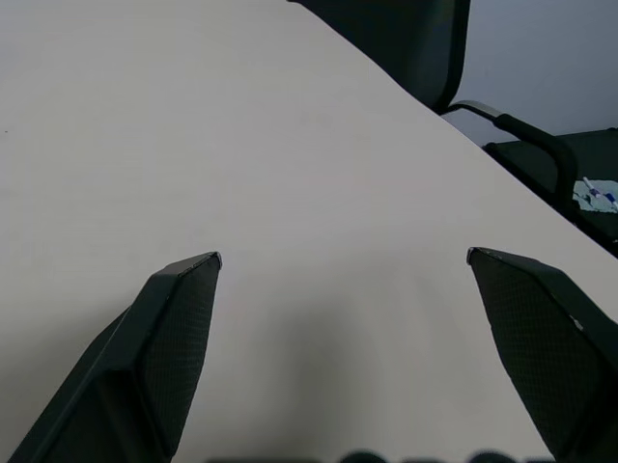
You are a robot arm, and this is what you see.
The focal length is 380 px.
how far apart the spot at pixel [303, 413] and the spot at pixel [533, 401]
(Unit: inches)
Somewhere around 2.6 in.

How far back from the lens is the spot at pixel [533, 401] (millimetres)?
Close to 76 mm.

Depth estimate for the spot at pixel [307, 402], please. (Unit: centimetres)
I'd say 12.0 cm.

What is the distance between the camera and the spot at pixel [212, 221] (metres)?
The depth is 0.168 m.

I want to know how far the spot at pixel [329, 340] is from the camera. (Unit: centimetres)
Around 13.6 cm.

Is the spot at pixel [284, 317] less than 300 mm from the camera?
Yes

